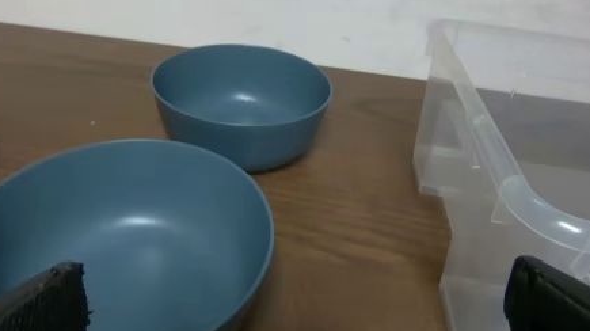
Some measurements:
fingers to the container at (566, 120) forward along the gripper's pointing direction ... 12.2 inches.
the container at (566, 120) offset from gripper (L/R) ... Right by 10.5 inches.
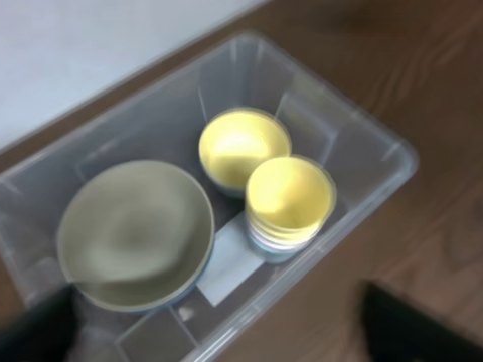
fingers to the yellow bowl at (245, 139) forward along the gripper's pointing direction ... 14.9 inches.
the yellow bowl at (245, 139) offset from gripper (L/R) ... Right by 1.8 inches.
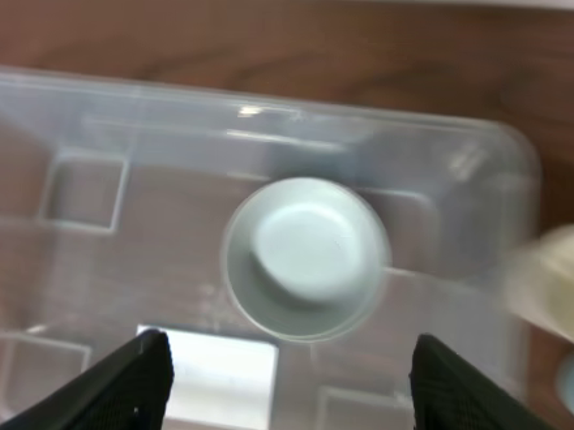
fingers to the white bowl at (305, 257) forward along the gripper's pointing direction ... 9.4 inches.
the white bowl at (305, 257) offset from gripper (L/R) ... Right by 0.6 inches.
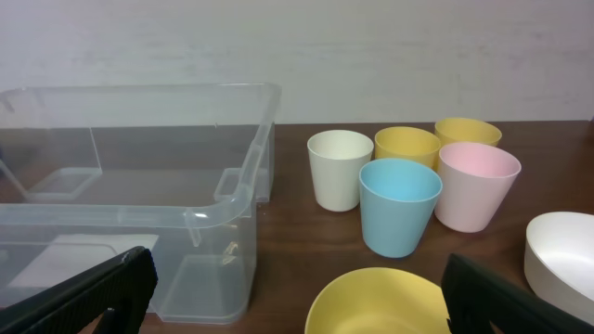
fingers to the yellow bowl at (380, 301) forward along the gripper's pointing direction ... 4.3 inches.
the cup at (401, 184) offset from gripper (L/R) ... Right by 4.4 inches.
